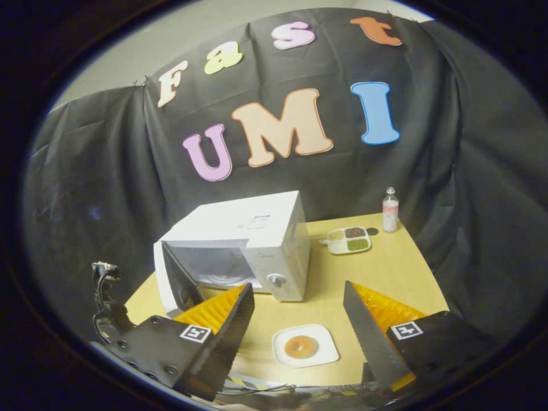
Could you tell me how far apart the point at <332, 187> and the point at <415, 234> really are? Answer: 56.1 cm
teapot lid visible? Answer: No
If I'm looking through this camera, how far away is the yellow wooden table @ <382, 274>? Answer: 43.5 cm
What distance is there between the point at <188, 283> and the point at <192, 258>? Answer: 10.9 cm
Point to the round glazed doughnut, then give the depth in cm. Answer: <301, 346>, 28.5 cm
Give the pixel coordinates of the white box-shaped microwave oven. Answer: <250, 240>
